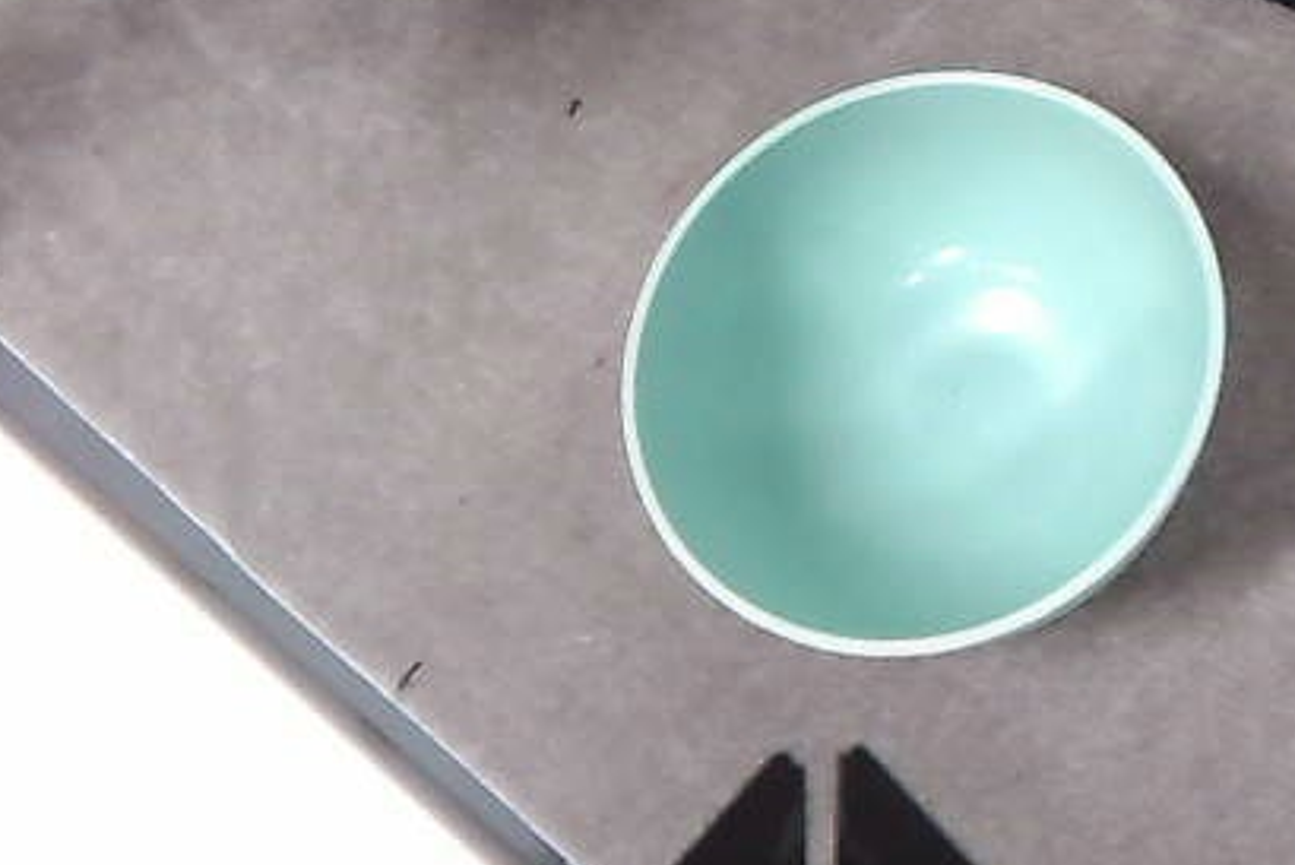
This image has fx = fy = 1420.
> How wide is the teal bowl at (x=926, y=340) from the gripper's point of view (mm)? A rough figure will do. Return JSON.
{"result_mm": 122}
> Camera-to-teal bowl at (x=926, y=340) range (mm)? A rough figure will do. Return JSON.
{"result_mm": 332}
